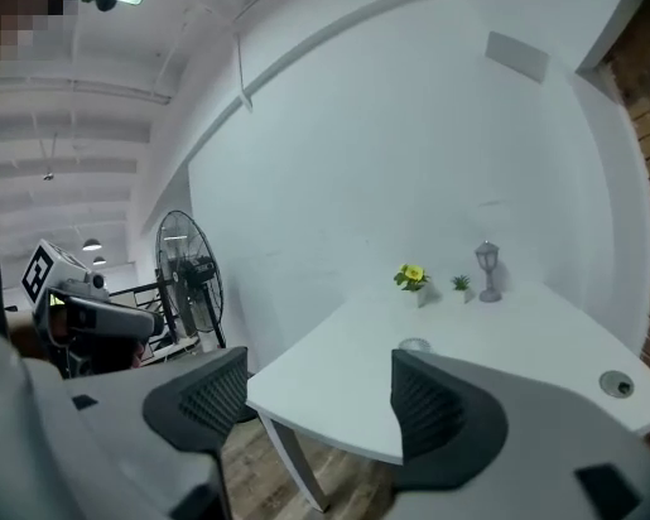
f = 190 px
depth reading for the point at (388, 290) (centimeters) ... 74.8
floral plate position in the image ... not found
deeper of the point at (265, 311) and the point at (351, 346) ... point at (265, 311)
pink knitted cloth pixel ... pink knitted cloth not found
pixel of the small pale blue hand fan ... small pale blue hand fan not visible
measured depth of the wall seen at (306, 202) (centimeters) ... 86.0
